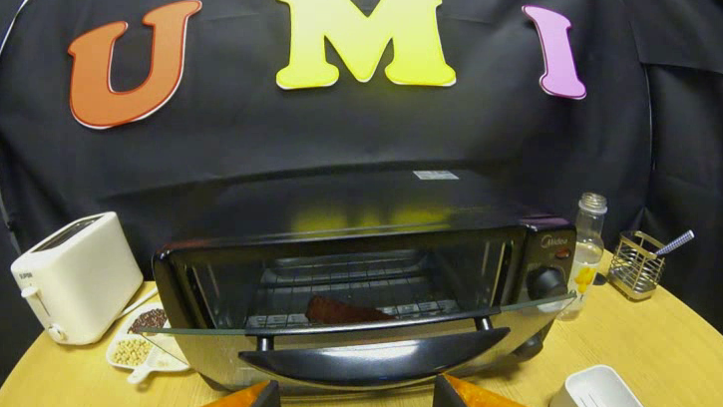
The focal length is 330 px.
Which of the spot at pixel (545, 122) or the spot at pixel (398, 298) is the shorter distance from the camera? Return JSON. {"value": "spot at pixel (398, 298)"}
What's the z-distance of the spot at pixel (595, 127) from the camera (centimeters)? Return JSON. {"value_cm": 61.7}
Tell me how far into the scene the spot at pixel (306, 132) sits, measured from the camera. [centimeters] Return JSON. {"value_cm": 52.7}
